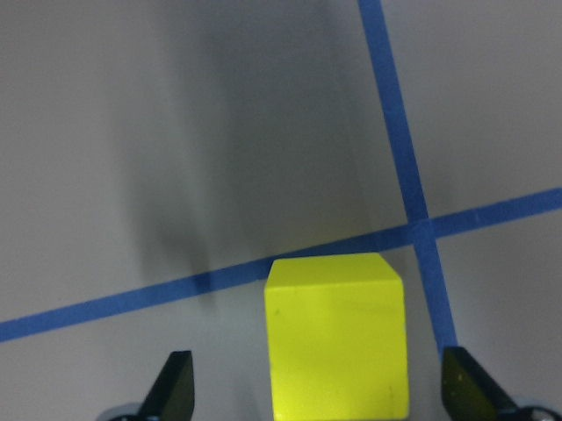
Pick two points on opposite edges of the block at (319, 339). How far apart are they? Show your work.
Actual span ≈ 4.8 cm
Endpoints: (269, 342), (405, 334)
Span in the image = √((405 - 269)² + (342 - 334)²) = 136 px
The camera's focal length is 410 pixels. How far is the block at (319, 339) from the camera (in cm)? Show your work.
Distance from the camera = focal length · actual span / span in the image = 410 · 4.8 / 136 = 14.5 cm
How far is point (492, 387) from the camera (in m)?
0.12
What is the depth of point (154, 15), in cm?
18.8
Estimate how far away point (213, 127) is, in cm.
19.0
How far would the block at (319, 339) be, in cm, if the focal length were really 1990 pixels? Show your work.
Distance from the camera = focal length · actual span / span in the image = 1990 · 4.8 / 136 = 70.2 cm
